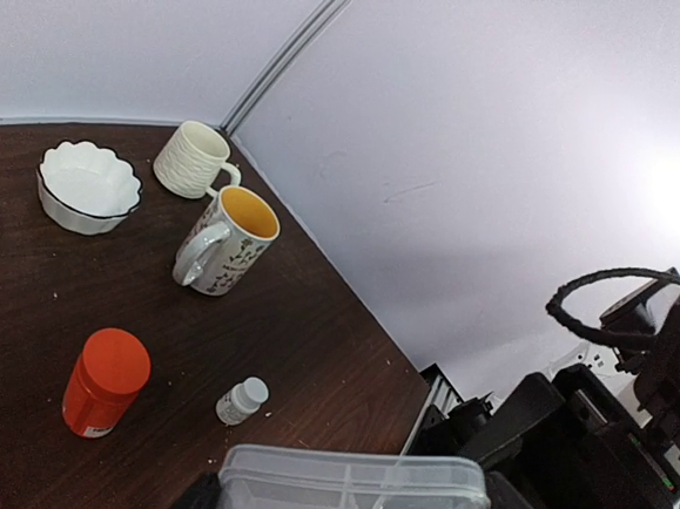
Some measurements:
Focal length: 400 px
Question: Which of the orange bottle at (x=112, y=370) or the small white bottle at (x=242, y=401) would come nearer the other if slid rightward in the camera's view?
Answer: the orange bottle

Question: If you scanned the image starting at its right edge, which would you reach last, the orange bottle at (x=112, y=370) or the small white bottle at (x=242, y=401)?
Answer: the orange bottle

